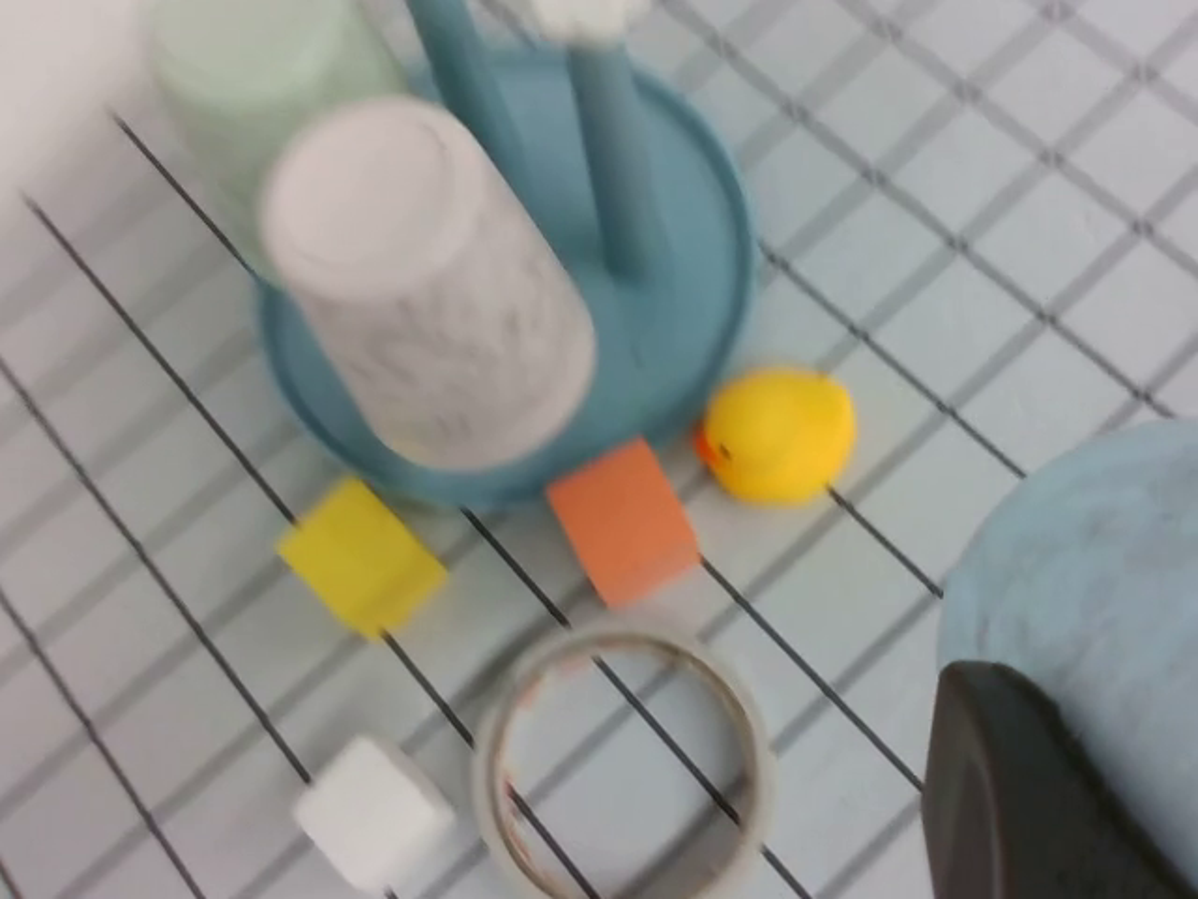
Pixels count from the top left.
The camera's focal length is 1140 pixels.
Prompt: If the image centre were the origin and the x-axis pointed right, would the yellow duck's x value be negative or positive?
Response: positive

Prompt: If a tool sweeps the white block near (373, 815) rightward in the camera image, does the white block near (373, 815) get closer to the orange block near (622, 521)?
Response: yes

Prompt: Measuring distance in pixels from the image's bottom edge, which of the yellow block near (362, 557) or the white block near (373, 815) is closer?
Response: the white block

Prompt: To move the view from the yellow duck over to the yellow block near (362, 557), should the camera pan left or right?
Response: left

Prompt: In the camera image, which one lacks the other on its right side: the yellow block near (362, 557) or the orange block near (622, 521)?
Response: the orange block

